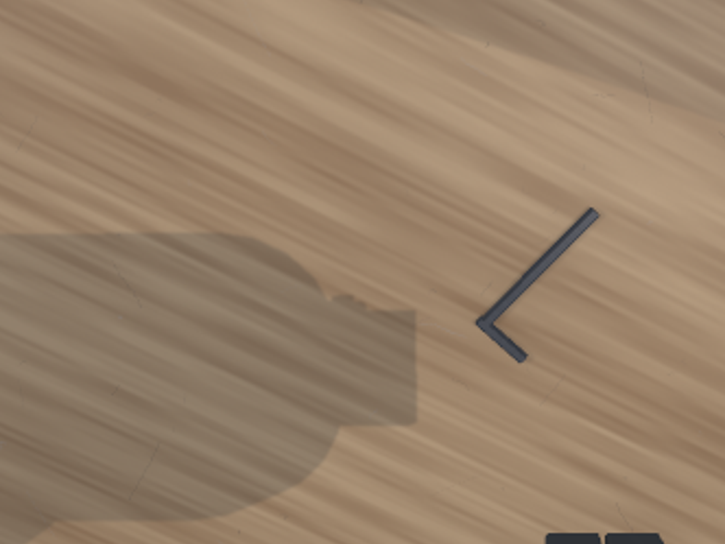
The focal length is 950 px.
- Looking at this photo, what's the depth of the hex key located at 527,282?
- 30.2 cm
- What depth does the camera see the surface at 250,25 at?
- 29.3 cm
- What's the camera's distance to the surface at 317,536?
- 34.0 cm
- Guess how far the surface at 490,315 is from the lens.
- 30.7 cm
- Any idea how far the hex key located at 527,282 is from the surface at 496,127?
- 5.0 cm
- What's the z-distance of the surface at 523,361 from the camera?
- 31.0 cm
